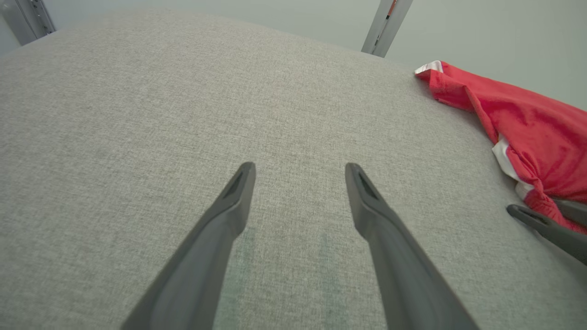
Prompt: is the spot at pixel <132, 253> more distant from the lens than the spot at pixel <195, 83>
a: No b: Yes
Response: a

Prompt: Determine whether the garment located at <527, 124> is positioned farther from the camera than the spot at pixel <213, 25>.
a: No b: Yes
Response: a

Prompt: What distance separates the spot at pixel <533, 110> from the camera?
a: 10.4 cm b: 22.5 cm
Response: b

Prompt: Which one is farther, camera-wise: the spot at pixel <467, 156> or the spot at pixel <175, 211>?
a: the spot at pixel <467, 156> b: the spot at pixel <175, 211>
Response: a

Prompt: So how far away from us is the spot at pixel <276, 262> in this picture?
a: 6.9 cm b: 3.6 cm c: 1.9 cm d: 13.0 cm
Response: d

